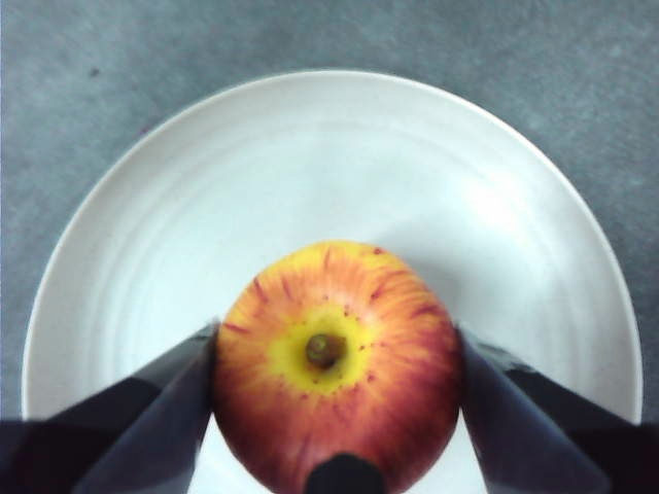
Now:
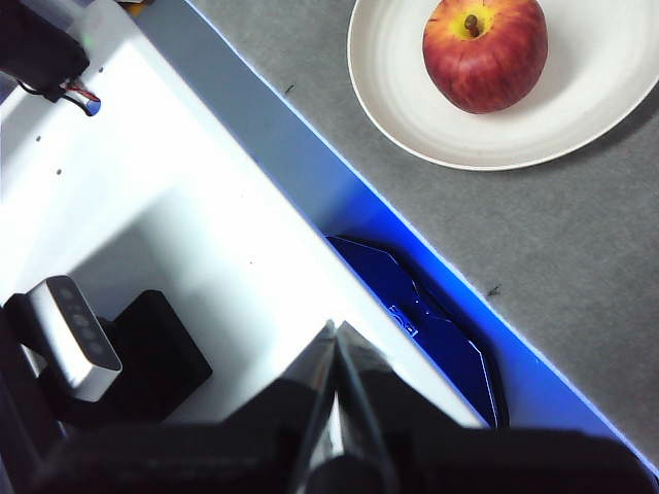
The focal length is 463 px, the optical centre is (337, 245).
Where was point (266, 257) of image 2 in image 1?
out of view
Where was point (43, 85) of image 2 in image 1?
out of view
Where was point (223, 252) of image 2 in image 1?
out of view
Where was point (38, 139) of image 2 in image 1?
out of view
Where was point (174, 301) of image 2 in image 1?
out of view
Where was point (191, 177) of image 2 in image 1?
out of view
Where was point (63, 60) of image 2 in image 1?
out of view
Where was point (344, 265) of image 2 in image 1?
out of view
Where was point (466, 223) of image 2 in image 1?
out of view
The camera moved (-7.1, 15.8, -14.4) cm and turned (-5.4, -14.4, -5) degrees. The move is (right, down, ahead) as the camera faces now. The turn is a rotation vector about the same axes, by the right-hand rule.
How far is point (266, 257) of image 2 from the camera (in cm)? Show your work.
Same point in image 1: out of view, so can't triangulate
Depth ≈ 34.7 cm
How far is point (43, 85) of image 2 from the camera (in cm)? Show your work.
Same point in image 1: out of view, so can't triangulate
Depth ≈ 42.7 cm
